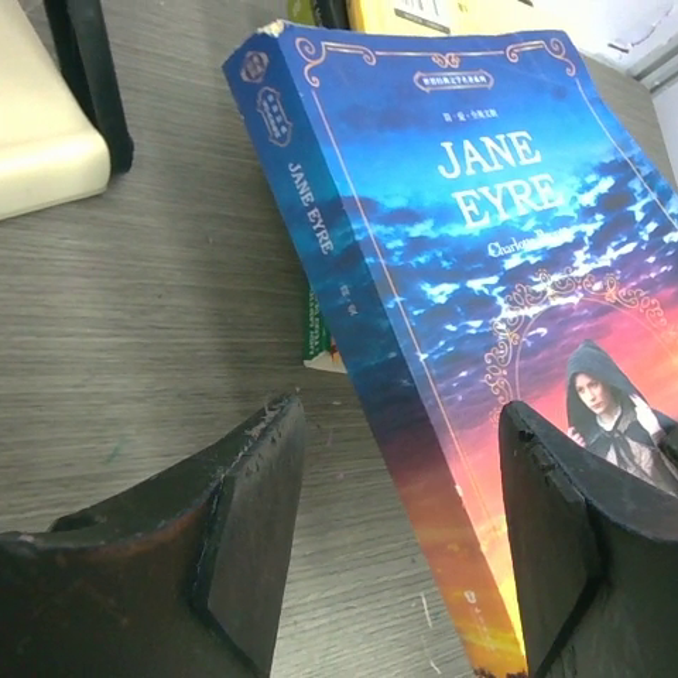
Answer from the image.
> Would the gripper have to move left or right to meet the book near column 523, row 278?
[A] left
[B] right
B
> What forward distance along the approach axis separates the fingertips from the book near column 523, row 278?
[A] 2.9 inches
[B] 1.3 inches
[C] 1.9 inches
A
